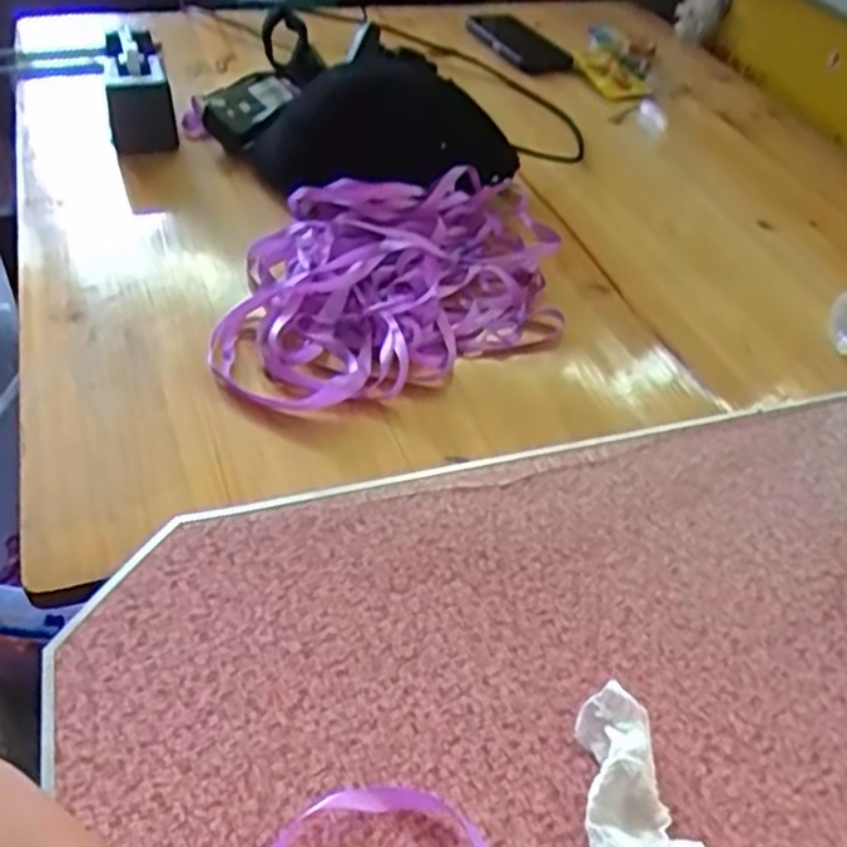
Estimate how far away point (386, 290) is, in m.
0.62
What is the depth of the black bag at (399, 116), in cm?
72.9
